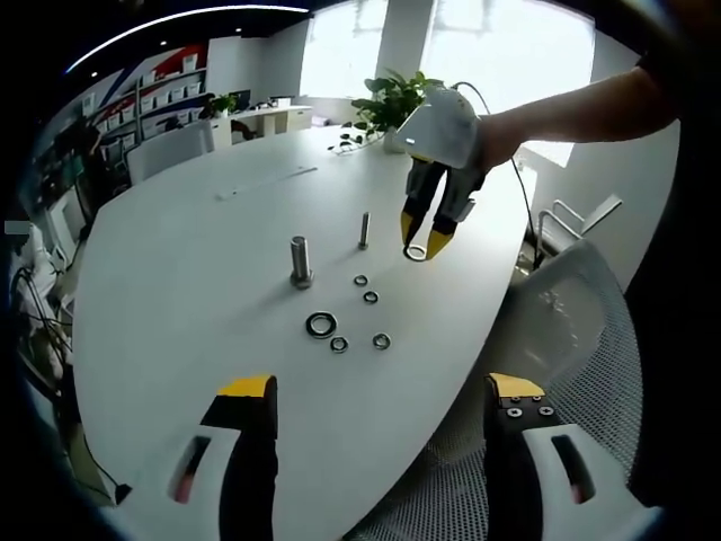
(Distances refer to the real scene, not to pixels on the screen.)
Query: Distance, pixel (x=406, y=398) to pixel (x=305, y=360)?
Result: roughly 10.7 cm
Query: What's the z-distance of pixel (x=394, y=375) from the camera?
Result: roughly 22.6 cm
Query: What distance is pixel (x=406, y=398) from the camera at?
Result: roughly 21.0 cm
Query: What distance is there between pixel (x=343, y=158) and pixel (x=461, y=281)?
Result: roughly 59.7 cm
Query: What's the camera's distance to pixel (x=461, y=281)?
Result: roughly 34.7 cm
